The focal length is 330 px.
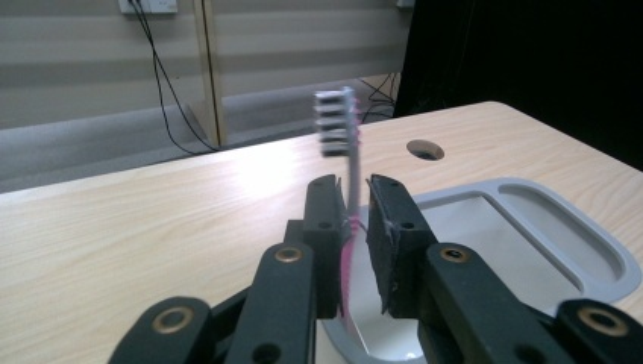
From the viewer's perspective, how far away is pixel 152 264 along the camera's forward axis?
0.842ft

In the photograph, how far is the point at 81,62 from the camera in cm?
108.5

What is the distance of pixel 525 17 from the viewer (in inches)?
44.03

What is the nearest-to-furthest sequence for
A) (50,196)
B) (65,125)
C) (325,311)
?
(325,311) < (50,196) < (65,125)

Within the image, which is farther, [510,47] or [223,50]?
[223,50]

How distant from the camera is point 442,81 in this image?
1.461m

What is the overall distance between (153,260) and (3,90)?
3.947ft

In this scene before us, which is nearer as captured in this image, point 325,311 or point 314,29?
point 325,311

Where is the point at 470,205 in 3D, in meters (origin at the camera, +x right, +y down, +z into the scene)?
(0.087, 0.014, 0.191)

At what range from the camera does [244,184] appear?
344mm

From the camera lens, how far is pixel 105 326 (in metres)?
0.215

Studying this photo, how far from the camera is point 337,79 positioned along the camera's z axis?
1.716 metres

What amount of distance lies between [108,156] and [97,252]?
1.380 metres

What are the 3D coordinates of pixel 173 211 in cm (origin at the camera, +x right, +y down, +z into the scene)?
(-13.7, 2.7, 30.4)

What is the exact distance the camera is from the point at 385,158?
409 mm

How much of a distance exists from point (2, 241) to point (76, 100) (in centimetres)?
111.8

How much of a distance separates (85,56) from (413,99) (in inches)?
51.15
